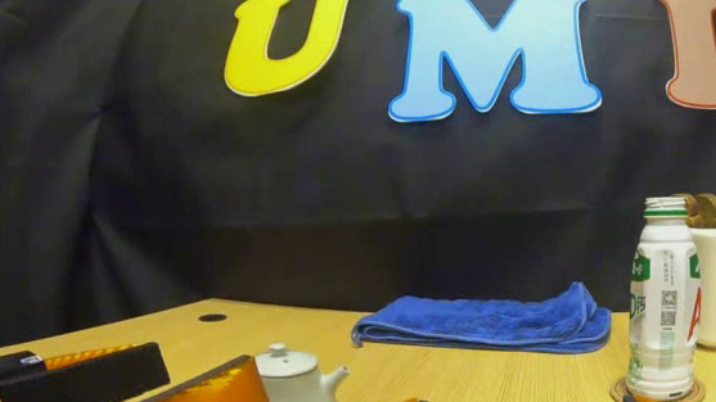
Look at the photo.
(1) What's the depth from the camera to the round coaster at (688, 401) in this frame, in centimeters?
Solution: Depth: 23.0 cm.
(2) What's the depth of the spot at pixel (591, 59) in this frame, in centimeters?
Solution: Depth: 60.0 cm.
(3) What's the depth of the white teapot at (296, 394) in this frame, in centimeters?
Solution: Depth: 27.0 cm.
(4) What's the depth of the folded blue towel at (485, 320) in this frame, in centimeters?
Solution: Depth: 53.3 cm.
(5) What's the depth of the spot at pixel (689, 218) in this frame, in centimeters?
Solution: Depth: 41.0 cm.
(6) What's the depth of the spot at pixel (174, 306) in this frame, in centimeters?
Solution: Depth: 100.7 cm.
